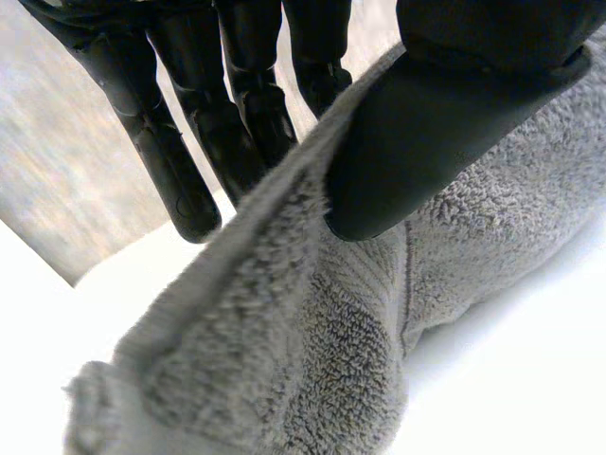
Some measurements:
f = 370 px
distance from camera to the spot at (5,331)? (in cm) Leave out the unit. 48.5
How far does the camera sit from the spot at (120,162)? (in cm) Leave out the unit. 68.9
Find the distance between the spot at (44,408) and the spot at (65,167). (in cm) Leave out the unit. 39.9
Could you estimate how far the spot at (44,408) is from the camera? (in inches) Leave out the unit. 18.3
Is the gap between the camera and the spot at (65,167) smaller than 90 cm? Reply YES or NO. YES
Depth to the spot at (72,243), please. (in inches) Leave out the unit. 27.9
